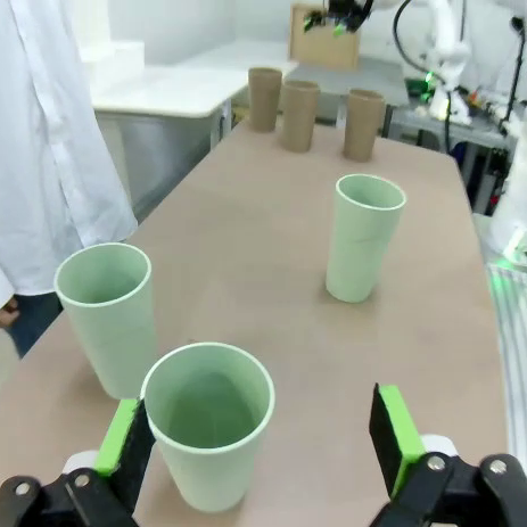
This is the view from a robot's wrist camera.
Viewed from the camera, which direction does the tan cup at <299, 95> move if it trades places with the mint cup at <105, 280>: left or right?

Left

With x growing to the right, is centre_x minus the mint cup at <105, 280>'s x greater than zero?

Yes

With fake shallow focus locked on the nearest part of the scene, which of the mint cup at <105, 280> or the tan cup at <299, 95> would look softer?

The tan cup

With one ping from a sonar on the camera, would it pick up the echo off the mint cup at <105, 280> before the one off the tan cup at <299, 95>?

Yes

